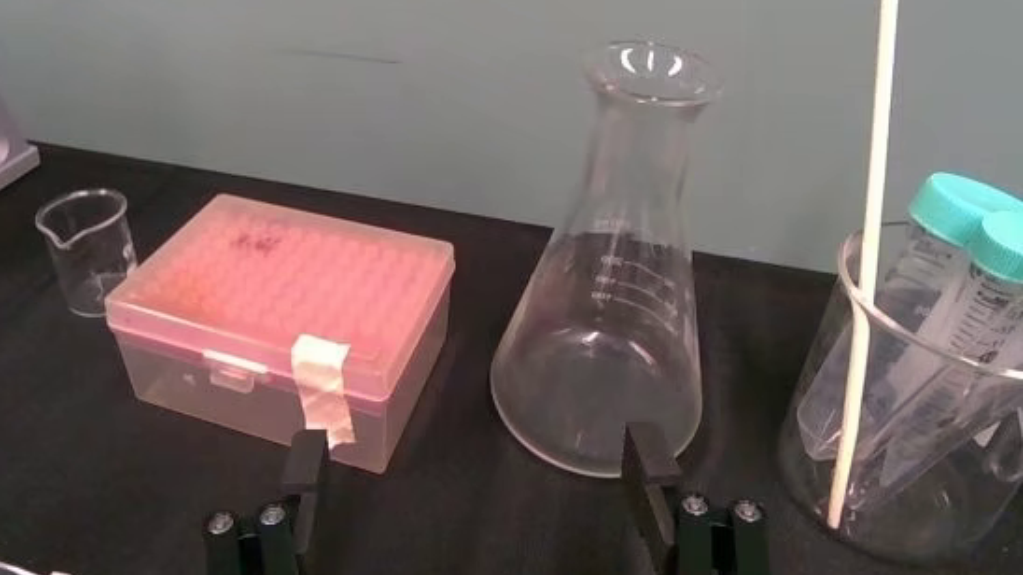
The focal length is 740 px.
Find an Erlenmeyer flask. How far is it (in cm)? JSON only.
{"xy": [602, 294], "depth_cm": 24.9}
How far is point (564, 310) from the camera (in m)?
0.258
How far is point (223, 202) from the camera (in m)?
0.334
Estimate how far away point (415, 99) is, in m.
0.697
